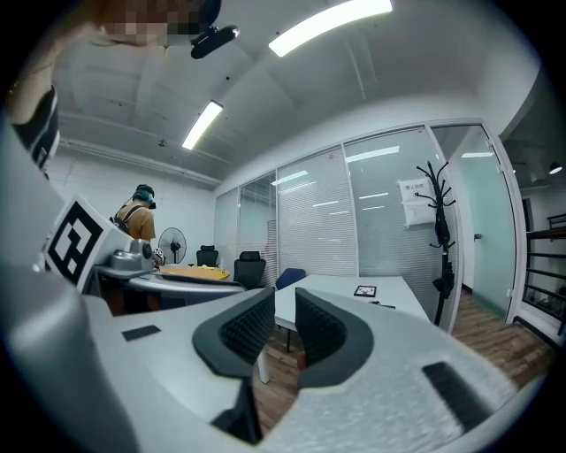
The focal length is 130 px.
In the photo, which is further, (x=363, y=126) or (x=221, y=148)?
(x=221, y=148)

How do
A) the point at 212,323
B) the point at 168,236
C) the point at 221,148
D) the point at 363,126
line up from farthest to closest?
the point at 221,148
the point at 168,236
the point at 363,126
the point at 212,323

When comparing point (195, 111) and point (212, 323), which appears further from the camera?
point (195, 111)

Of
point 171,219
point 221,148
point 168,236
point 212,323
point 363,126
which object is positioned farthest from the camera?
point 221,148

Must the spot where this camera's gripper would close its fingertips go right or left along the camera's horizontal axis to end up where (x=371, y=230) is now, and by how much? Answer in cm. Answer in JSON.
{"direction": "right", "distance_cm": 91.0}

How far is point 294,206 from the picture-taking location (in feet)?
6.06

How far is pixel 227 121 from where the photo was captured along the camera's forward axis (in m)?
2.34

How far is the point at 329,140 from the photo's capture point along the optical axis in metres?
1.59

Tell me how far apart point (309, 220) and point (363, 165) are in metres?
0.94

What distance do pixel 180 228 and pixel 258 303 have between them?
3.65 metres

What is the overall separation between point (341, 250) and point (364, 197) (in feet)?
2.09

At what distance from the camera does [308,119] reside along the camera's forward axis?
1844mm

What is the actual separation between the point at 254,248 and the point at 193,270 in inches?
40.90

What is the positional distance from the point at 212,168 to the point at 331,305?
4288 mm

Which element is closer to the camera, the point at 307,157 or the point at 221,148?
the point at 307,157

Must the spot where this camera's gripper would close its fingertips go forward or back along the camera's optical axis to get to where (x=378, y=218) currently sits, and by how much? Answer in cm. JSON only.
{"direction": "forward", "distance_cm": 108.6}

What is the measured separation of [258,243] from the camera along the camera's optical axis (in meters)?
2.21

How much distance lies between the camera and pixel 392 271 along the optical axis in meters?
1.05

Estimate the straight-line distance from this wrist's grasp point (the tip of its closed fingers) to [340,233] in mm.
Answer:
1466

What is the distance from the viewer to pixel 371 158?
49.81 inches

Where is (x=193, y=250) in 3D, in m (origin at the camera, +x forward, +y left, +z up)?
(2.852, 2.250, -0.714)

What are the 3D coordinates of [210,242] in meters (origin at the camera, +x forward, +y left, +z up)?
(3.222, 1.947, -0.555)

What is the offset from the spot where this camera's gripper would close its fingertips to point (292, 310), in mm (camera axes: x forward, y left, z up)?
(561, -51, -452)

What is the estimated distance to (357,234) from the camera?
4.300ft

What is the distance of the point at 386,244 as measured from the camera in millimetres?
1115

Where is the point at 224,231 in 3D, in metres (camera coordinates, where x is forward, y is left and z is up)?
(2.979, 1.432, -0.224)

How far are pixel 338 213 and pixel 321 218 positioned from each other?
21.2 cm
